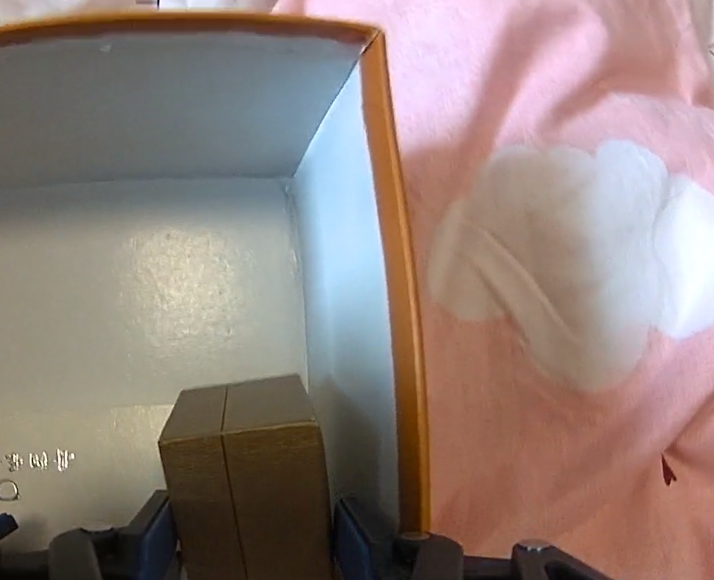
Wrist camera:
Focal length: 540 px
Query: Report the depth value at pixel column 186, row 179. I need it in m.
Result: Depth: 0.232 m.
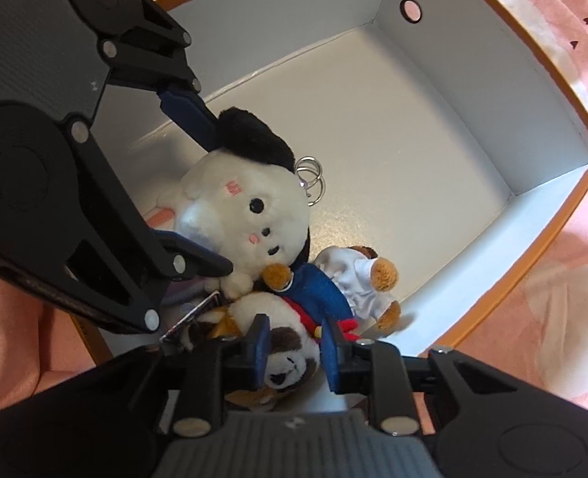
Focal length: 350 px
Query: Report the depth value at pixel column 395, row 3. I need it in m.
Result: Depth: 0.241 m.
